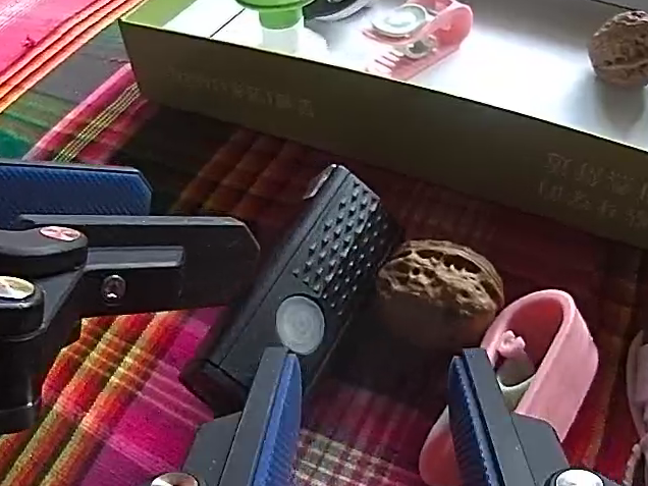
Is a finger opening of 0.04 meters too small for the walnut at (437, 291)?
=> No
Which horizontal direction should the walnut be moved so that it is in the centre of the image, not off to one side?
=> Left
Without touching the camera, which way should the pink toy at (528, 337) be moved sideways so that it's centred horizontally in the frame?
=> Left
